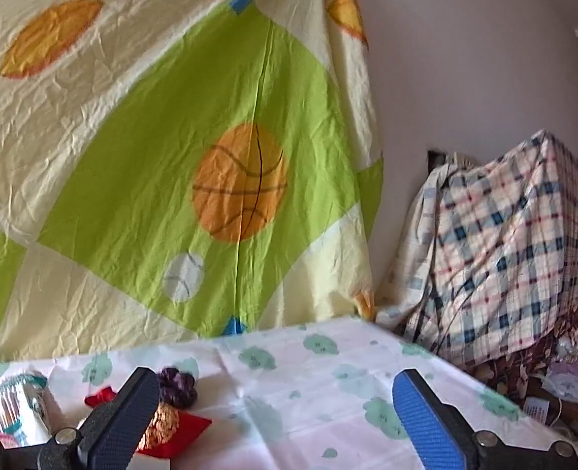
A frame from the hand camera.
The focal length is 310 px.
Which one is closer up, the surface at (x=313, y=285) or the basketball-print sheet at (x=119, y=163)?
the basketball-print sheet at (x=119, y=163)
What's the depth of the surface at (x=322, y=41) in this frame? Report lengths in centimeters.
43.1 centimetres
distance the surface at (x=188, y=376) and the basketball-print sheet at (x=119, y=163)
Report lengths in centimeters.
27.4 centimetres
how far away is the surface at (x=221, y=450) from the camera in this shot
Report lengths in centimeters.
20.9 centimetres
